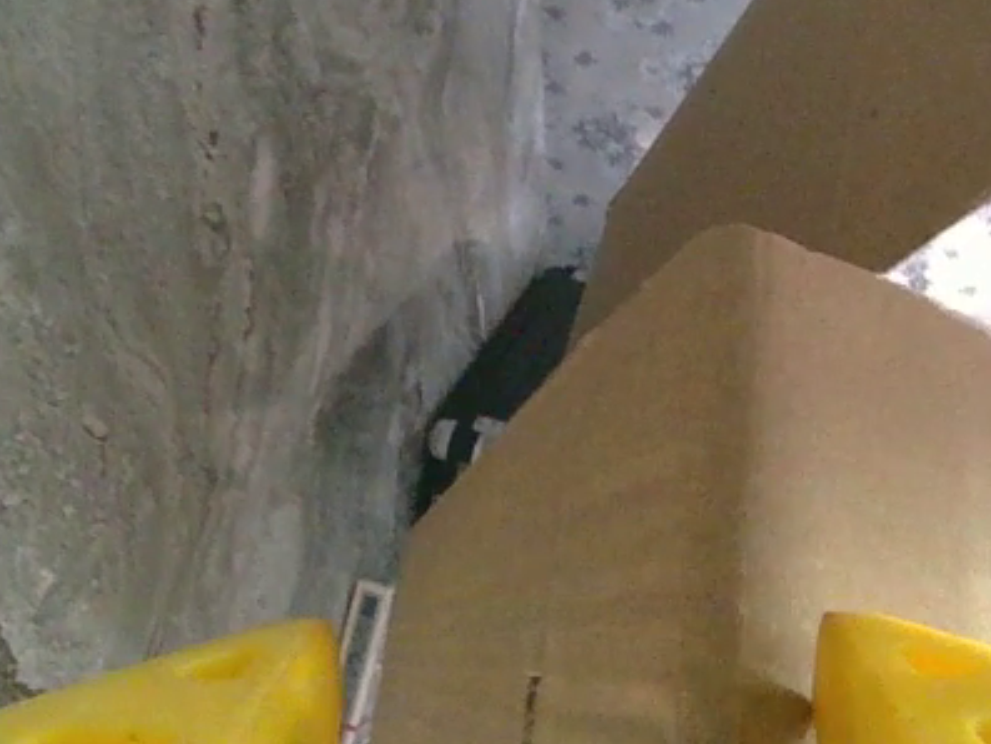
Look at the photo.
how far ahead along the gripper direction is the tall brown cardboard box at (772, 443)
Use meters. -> 0.028
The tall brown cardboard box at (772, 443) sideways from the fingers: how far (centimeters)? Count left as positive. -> -2.3
